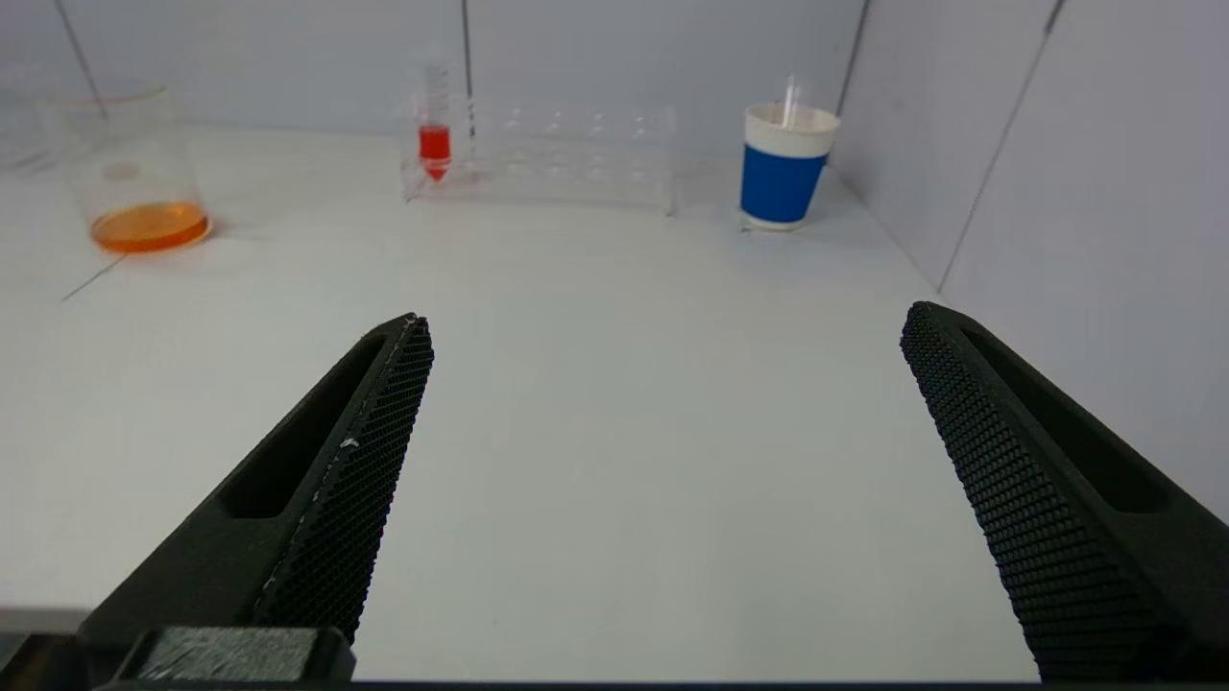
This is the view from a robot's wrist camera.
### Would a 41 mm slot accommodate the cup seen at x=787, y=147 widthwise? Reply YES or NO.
NO

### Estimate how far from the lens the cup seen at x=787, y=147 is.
Around 493 mm.

